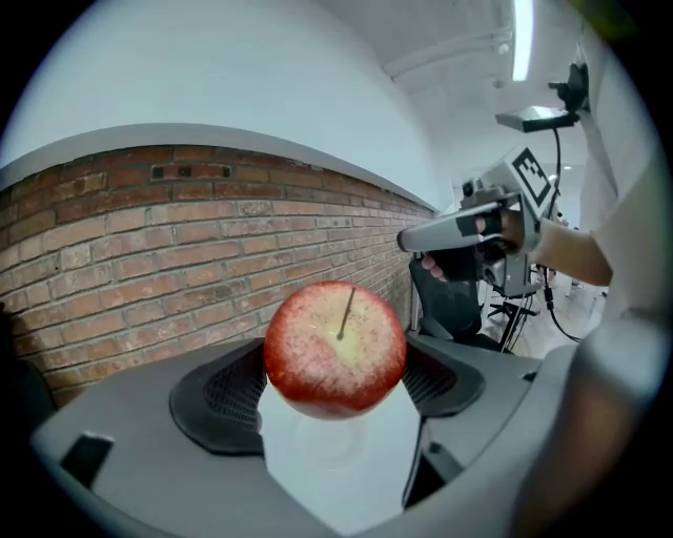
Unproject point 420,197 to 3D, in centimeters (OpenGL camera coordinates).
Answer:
(80.2, 63.0, -129.6)

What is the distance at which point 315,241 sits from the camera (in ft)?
2.055

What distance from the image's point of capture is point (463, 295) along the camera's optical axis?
87.7 centimetres

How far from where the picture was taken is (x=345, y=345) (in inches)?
2.27

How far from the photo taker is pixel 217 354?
5.1 cm

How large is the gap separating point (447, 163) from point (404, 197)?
2.184 metres

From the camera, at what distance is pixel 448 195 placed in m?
2.445

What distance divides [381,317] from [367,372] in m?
0.024

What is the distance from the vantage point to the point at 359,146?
0.591m

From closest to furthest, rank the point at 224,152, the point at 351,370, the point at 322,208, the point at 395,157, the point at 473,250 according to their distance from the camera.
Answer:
the point at 351,370
the point at 473,250
the point at 224,152
the point at 322,208
the point at 395,157

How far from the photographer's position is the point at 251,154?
16.22 inches

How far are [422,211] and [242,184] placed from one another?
2.089m

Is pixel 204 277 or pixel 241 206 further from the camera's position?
pixel 241 206

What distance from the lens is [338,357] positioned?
0.179ft

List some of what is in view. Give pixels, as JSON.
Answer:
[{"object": "white plate", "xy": [327, 450]}]

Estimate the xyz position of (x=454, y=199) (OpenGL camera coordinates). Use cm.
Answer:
(242.6, 131.7, -258.0)

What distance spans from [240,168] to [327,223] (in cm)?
39.0

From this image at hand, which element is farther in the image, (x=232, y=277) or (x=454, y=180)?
(x=454, y=180)
